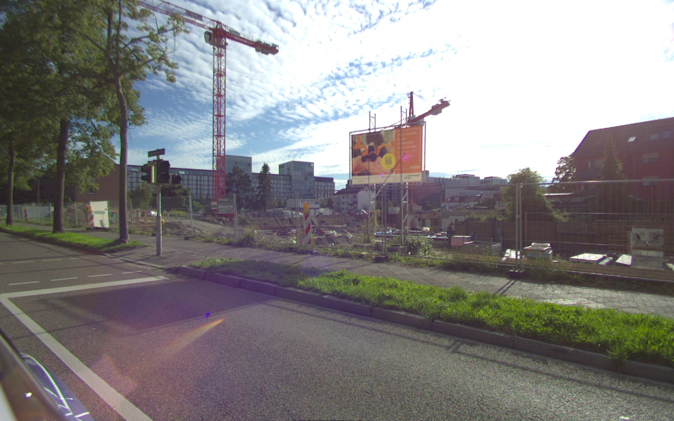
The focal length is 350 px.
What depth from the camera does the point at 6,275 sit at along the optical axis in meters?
8.27

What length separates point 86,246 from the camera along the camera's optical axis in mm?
14051

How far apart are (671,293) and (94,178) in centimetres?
2510

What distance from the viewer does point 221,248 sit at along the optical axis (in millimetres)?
12602

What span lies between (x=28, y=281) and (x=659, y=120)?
65378mm

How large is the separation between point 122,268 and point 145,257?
1734 millimetres

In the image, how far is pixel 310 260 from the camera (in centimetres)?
980

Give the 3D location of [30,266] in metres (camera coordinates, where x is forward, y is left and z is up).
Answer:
(9.76, 8.39, -1.54)

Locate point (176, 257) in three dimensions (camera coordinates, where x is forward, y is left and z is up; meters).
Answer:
(11.09, 4.92, -1.49)

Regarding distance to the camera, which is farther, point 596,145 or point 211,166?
point 211,166

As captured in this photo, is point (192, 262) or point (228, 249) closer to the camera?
point (192, 262)

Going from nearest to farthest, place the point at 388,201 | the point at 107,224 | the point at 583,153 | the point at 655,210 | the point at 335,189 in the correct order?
the point at 388,201 → the point at 335,189 → the point at 107,224 → the point at 655,210 → the point at 583,153

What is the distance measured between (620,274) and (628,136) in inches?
2159

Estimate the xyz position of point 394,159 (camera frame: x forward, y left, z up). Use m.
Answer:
(12.56, -2.23, 1.73)

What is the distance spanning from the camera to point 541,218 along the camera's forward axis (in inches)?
1502

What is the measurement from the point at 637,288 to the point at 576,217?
3829cm

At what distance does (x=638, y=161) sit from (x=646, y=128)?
167 inches

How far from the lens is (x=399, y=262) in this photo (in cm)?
948

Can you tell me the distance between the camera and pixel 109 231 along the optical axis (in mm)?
22493

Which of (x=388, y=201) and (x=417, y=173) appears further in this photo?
(x=417, y=173)

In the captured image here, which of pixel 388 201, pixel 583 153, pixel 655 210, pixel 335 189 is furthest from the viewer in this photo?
pixel 583 153

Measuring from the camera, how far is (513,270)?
7.80m

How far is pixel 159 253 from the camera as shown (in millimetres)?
11513
